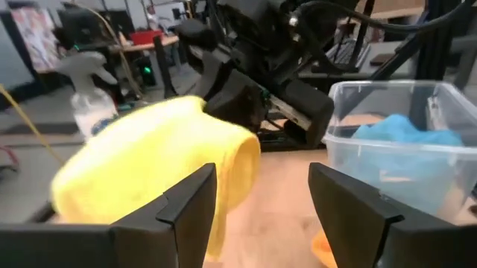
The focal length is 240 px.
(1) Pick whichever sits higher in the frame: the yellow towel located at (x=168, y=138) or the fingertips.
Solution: the yellow towel located at (x=168, y=138)
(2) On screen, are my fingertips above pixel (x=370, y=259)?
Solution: yes
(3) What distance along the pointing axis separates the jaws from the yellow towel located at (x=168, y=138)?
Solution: 0.07 meters
